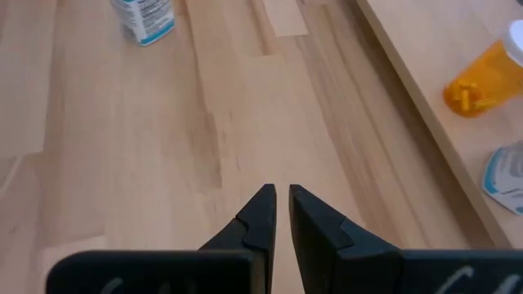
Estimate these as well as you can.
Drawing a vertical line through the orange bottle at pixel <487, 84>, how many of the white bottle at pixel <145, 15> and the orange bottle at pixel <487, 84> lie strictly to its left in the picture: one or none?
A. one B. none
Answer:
A
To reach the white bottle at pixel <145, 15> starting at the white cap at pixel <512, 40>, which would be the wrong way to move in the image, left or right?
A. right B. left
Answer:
A
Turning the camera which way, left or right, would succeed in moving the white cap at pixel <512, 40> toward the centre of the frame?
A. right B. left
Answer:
A
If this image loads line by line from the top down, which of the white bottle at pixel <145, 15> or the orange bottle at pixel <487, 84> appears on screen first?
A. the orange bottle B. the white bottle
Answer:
B
